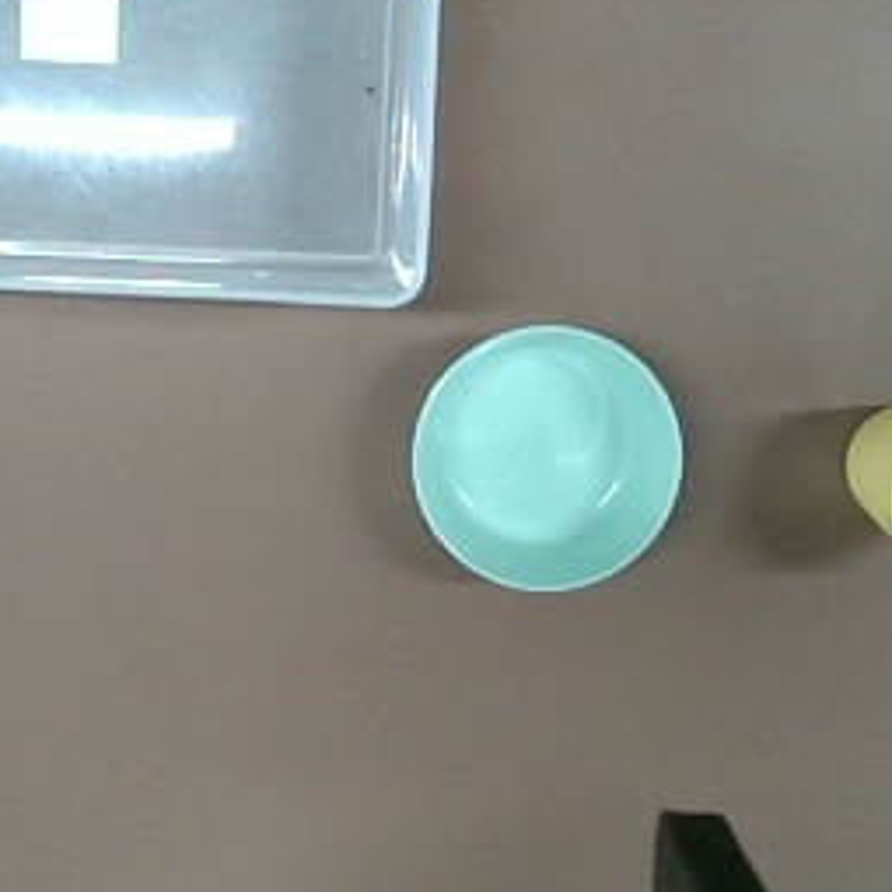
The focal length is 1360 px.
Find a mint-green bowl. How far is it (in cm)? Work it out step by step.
Pixel: (547, 456)
Endpoints: (414, 458), (680, 458)
Apparent size = 680 - 414 = 266 px
Physical size ≈ 12.3 cm
Distance from the camera = focal length × physical size / apparent size = 1360 × 12.3 / 266 = 62.9 cm
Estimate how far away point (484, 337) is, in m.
0.644
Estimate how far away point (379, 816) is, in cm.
67.4
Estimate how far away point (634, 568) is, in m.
0.659
